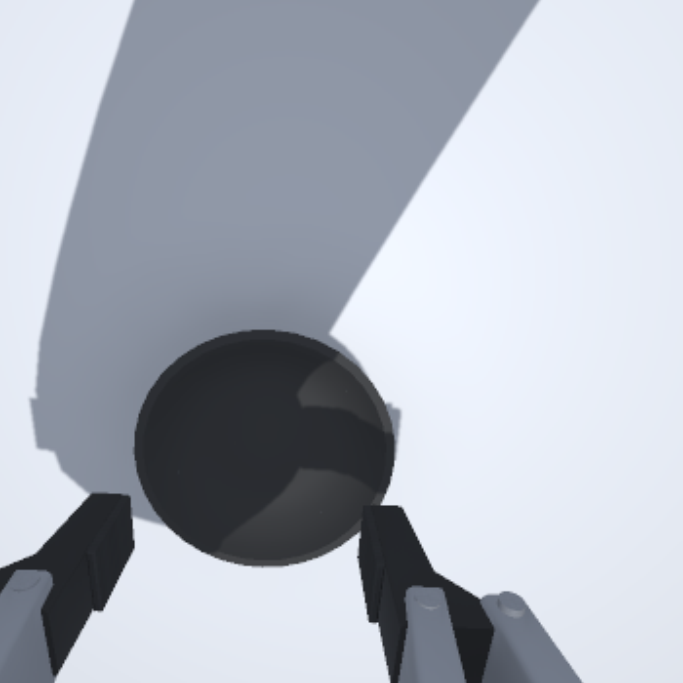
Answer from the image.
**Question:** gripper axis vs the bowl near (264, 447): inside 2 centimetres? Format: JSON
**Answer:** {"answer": true}

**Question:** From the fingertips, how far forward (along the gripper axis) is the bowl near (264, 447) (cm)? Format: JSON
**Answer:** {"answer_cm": 5.5}

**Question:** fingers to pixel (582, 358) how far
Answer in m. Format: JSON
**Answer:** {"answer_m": 0.134}

